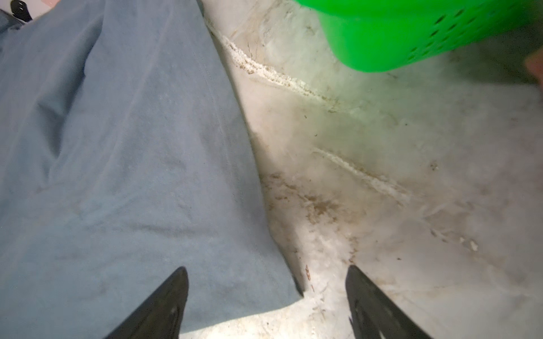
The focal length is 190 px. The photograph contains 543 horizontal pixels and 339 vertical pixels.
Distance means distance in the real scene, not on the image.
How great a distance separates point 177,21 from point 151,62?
0.05 metres

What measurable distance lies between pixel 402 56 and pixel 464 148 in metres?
0.07

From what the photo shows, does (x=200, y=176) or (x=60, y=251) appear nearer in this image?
(x=200, y=176)

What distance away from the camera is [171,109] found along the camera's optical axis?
0.19m

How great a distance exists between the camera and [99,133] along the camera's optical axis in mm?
221

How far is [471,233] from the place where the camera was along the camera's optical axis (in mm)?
111

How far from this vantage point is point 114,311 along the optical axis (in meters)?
0.18

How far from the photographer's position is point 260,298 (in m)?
0.14

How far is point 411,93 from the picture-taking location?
13.0cm

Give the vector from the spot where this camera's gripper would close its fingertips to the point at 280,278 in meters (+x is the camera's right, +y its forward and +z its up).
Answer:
(0.011, 0.047, -0.027)

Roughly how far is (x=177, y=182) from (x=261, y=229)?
0.296 ft

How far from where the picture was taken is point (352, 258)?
0.13 m

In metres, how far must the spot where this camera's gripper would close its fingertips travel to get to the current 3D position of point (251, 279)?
0.06

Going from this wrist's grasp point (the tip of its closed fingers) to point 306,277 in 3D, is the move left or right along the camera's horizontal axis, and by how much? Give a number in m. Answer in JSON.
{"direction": "right", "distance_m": 0.028}

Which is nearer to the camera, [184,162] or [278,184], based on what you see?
[278,184]

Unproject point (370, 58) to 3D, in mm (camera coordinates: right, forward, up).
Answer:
(61, 113, 61)

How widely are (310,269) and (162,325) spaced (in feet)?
0.31

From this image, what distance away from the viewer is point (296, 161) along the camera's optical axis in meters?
0.15

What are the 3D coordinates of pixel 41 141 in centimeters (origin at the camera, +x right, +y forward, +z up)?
(-30.6, 25.7, 3.3)

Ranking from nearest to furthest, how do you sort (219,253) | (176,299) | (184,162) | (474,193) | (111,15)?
(176,299) < (474,193) < (219,253) < (184,162) < (111,15)

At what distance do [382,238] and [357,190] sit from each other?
0.03 metres

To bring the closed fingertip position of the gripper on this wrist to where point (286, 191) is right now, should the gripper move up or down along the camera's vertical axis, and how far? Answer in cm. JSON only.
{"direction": "up", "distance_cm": 3.3}

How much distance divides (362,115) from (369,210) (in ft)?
0.21

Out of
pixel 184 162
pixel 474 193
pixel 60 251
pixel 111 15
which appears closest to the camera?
pixel 474 193

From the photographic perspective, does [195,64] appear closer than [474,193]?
No

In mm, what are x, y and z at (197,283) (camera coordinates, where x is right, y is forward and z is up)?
(-59, 160, -92)

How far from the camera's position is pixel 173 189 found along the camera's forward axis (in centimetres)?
17.8
